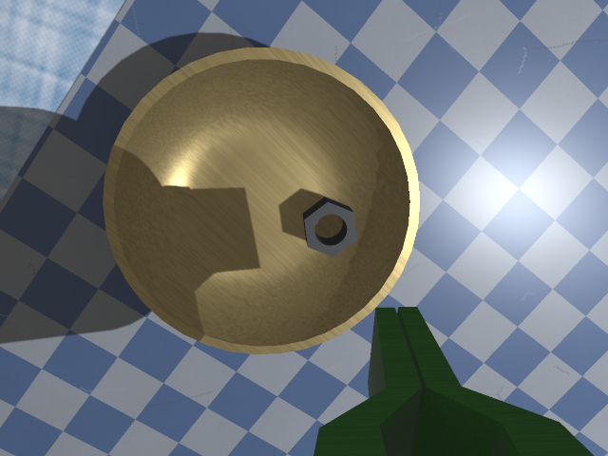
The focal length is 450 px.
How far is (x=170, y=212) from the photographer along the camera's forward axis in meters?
0.145

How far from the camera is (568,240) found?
16.7cm

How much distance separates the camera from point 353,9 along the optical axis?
5.48 inches

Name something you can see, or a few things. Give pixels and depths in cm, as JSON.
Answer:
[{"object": "bowl", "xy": [247, 194], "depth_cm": 14.8}, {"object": "nut", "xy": [335, 240], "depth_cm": 14.7}]

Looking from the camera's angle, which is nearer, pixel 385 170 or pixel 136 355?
pixel 385 170

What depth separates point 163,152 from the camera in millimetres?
136

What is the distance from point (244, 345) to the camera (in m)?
0.143

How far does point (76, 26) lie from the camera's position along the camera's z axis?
0.135m

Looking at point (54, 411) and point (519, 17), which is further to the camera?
point (54, 411)

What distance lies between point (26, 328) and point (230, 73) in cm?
11.6

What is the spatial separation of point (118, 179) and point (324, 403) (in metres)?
0.116

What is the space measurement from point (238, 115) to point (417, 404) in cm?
9.9

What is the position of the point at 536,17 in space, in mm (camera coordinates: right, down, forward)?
(75, -68, 144)

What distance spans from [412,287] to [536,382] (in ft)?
0.231

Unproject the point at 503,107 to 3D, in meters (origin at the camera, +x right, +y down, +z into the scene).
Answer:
(0.068, -0.041, 0.151)

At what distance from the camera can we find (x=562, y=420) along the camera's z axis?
0.190 metres

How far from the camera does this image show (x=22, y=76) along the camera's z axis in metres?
0.137

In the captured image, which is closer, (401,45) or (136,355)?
(401,45)
